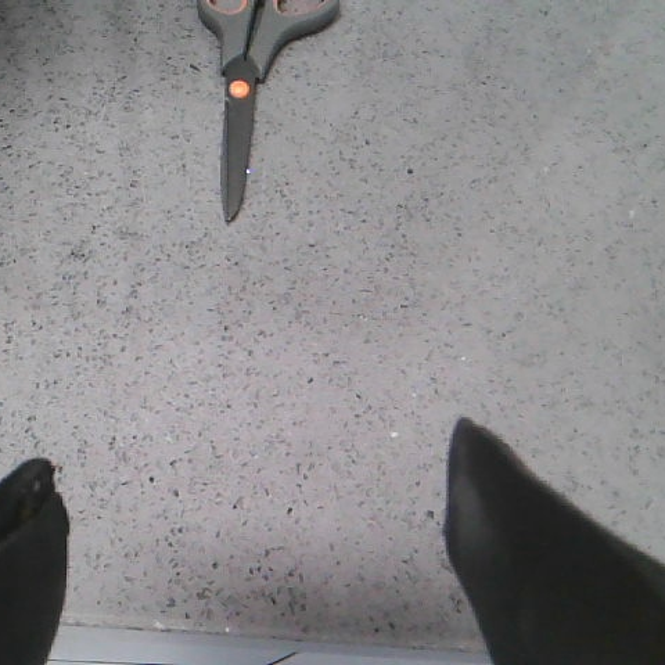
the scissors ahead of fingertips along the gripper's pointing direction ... 311 mm.
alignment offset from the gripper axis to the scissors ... 2 mm left / 87 mm up.
